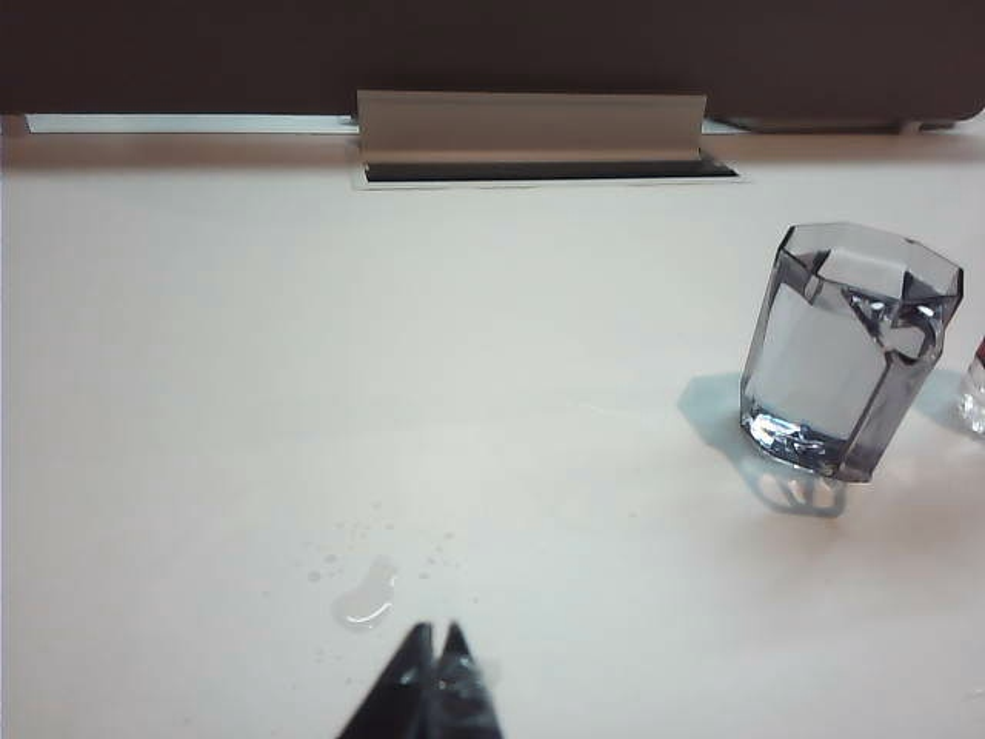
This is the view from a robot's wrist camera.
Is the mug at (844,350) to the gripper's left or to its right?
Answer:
Right.
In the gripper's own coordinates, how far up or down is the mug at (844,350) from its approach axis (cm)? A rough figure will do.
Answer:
6 centimetres down.
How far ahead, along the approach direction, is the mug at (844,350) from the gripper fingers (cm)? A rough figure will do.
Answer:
20 centimetres.
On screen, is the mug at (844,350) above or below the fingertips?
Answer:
Above.
